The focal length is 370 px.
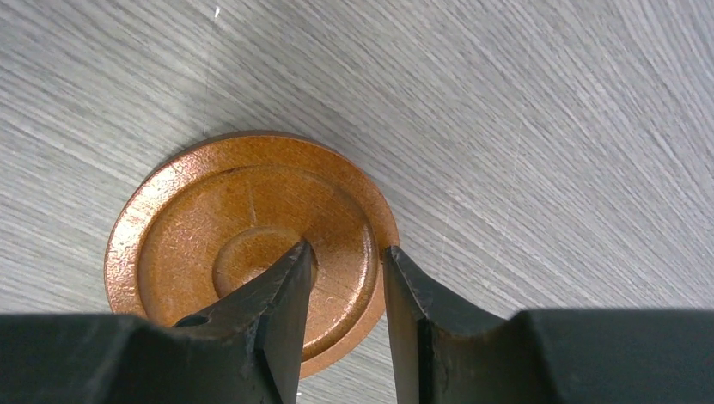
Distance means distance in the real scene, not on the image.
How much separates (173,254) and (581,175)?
0.19 metres

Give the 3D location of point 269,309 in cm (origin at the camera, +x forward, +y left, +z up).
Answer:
(8.0, 1.9, -2.3)

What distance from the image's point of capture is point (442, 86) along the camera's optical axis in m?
0.15

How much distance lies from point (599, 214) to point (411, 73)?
13.2cm

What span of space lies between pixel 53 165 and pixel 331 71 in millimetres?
97

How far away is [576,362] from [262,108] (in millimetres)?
122

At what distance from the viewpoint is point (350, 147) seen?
0.14 metres

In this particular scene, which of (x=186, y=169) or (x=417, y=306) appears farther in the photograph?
(x=186, y=169)

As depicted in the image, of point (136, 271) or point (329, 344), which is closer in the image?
point (136, 271)

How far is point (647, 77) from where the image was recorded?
0.569 ft

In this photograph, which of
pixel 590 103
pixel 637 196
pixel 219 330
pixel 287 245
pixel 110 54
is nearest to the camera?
pixel 219 330

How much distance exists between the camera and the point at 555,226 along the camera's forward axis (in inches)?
7.47

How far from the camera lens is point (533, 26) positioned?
149 mm

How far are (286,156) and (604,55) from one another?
5.73 inches

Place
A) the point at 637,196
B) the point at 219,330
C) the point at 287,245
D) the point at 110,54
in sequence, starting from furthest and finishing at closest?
the point at 637,196
the point at 287,245
the point at 110,54
the point at 219,330

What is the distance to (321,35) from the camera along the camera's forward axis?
129 mm

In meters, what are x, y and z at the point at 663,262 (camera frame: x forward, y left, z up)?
(0.225, -0.186, -0.037)

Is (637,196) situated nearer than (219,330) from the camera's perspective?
No

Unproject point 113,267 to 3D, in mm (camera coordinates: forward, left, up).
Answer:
(127, 84, -23)

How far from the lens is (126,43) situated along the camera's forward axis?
4.48 inches

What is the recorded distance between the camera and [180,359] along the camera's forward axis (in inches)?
1.70

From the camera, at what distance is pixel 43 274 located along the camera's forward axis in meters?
0.13
